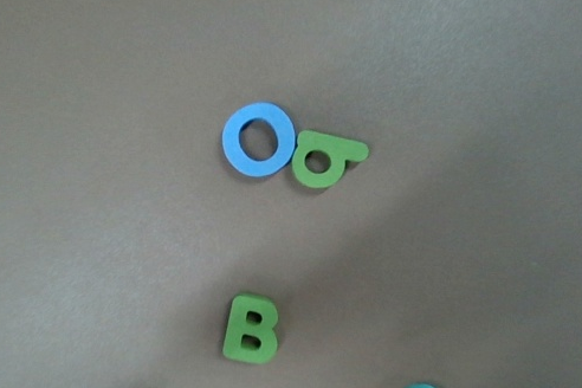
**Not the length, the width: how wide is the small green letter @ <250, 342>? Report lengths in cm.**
Close to 2.2 cm.

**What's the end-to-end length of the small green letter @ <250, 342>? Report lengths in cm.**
Maybe 3.3 cm.

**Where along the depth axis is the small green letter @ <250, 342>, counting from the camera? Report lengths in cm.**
22.4 cm.

